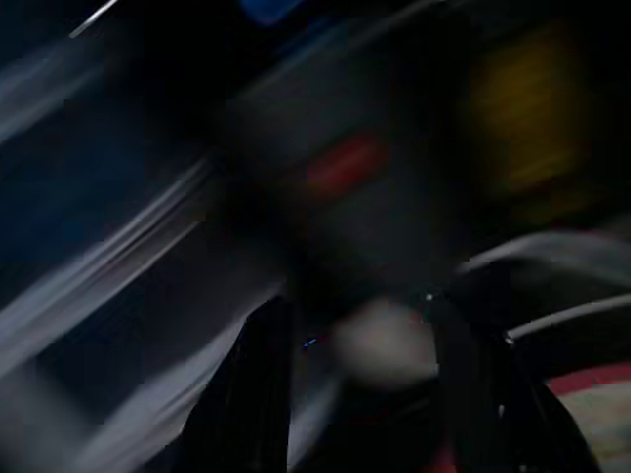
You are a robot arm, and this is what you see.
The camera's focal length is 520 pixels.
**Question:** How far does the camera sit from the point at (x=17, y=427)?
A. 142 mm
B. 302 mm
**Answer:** B

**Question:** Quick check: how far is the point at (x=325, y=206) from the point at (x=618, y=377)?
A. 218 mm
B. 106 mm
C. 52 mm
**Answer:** A

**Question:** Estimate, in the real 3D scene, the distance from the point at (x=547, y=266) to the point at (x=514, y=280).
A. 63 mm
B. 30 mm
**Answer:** B

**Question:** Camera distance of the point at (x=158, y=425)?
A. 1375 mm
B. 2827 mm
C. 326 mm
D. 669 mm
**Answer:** C

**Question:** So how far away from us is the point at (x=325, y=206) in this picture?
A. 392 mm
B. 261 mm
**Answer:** A

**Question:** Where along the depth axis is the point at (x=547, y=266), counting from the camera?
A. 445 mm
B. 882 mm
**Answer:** A

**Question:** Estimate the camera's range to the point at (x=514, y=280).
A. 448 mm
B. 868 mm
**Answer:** A

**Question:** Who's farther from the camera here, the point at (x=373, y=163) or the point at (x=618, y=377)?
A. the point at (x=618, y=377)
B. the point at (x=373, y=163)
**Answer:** B

